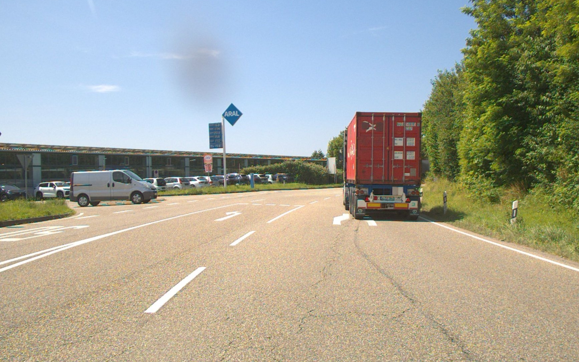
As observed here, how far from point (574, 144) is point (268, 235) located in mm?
10669

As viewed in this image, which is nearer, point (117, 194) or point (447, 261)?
point (447, 261)

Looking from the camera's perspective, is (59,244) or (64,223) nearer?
(59,244)

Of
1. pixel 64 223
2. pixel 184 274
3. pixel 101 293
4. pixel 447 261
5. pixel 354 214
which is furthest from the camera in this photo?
pixel 354 214

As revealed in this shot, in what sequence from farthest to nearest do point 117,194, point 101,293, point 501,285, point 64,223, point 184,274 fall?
1. point 117,194
2. point 64,223
3. point 184,274
4. point 501,285
5. point 101,293

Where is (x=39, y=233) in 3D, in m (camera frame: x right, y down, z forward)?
(-6.62, 1.32, 14.42)

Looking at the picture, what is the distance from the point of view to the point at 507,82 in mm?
22719

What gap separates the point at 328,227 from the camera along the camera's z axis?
17.3 metres

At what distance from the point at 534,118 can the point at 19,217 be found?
61.9ft

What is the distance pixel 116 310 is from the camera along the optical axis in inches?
243

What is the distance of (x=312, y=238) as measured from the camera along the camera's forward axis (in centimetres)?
1410

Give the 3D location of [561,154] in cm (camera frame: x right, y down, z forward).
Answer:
(888, -82, 1743)

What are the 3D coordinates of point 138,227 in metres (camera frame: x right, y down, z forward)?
(-4.43, 1.29, 15.90)

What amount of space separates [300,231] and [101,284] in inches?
340

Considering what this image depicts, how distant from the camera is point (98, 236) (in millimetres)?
13563

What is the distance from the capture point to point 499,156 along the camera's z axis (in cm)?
2272

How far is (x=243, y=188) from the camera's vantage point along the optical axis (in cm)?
5313

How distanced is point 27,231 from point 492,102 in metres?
17.7

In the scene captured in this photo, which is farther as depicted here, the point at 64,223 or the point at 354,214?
the point at 354,214

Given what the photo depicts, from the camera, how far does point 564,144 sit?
1799cm

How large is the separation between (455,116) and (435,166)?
49.2 feet

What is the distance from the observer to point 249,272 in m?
8.75

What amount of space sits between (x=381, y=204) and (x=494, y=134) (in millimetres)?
6183
